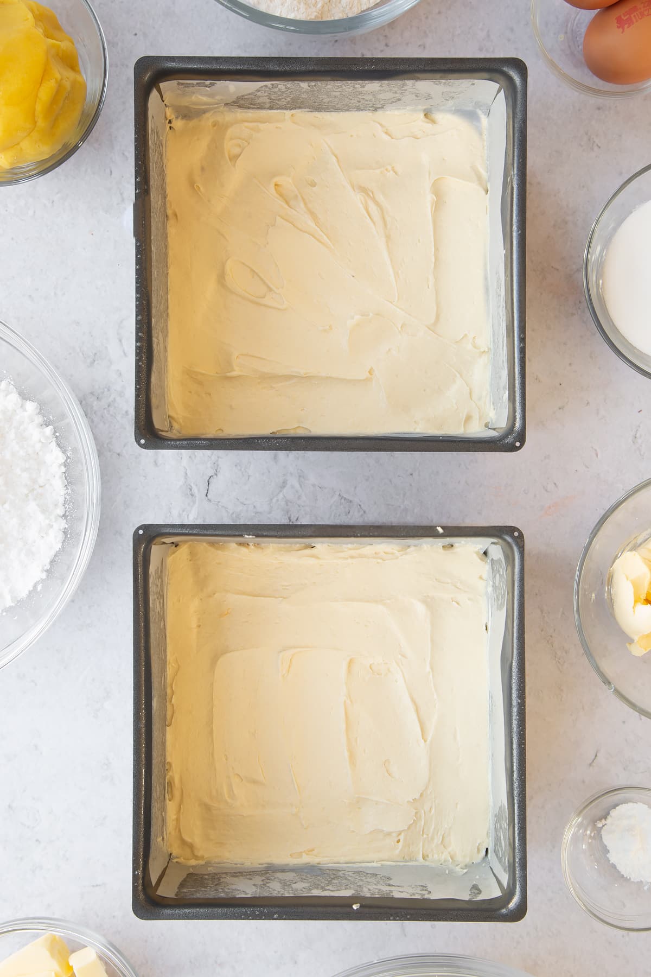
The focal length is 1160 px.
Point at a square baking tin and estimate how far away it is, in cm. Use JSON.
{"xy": [334, 880], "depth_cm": 65.5}
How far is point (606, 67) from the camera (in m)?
0.668
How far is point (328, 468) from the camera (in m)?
0.703
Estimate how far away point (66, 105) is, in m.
0.659
